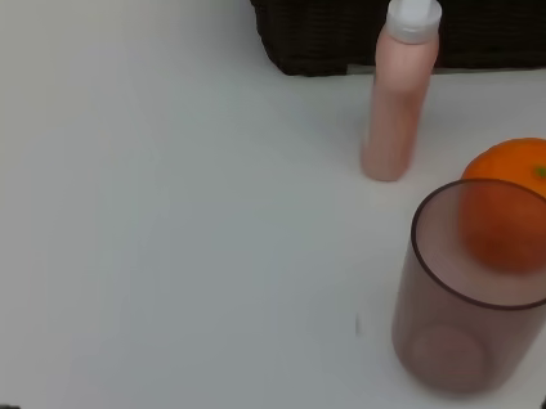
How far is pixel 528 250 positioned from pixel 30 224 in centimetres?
28.0

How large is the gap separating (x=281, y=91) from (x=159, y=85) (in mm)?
84

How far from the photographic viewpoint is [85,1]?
23.06 inches

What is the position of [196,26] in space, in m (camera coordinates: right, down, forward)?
(-0.056, -0.129, 0.572)

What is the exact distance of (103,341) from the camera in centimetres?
41.8

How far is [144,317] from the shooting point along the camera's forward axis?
42.7 cm

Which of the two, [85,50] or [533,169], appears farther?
[85,50]

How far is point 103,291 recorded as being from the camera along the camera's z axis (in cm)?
43.6

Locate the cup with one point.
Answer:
(480, 295)

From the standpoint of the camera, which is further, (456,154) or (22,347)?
(456,154)

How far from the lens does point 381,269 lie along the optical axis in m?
0.451

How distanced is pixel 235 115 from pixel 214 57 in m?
0.057

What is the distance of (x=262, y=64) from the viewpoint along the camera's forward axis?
0.550 meters

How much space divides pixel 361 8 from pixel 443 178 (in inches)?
4.58

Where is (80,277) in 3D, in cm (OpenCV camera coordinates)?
(-10.9, 4.1, 44.2)

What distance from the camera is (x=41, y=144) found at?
1.642 feet

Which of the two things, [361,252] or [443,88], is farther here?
[443,88]

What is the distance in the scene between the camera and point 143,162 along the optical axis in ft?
1.620
